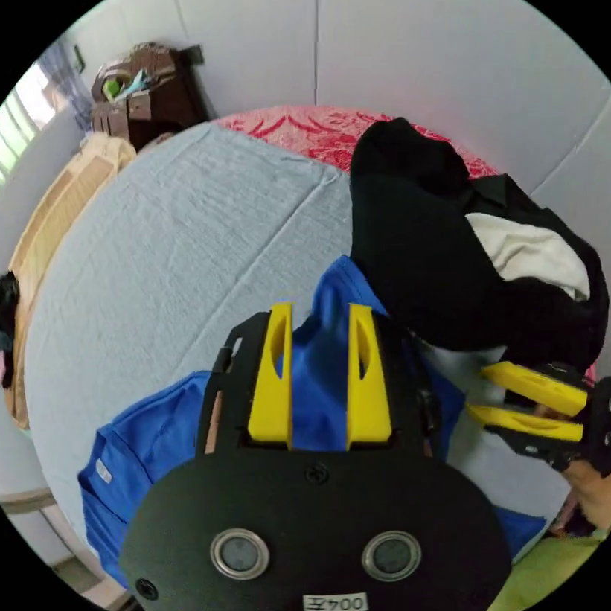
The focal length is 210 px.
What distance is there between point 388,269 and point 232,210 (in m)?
0.190

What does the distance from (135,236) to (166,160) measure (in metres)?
0.163

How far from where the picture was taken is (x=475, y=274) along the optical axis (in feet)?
0.338

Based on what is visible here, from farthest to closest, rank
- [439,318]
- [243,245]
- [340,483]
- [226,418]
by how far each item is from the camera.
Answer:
[243,245] → [439,318] → [226,418] → [340,483]

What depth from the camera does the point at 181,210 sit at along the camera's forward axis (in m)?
0.234

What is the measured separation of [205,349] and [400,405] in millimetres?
179

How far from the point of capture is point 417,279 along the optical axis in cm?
13.5

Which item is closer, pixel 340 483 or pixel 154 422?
pixel 340 483

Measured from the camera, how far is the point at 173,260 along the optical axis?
0.704 ft

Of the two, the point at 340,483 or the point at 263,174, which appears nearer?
the point at 340,483

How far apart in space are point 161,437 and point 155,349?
93 millimetres

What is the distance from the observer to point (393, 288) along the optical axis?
6.00 inches

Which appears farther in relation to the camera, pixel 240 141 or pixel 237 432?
pixel 240 141

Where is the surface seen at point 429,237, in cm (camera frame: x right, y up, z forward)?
(8.2, 4.6, 12.1)

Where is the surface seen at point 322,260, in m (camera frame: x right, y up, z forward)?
(0.017, 0.045, 0.208)

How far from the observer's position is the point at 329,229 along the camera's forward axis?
0.217m

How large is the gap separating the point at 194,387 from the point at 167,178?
0.308 m

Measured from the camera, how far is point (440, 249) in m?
0.116

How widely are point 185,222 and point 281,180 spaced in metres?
0.131

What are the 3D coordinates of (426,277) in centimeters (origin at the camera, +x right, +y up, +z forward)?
(8.3, 2.0, 12.9)

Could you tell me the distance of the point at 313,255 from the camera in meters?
0.209

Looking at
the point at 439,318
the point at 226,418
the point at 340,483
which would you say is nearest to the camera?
the point at 340,483

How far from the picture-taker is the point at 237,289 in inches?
7.98
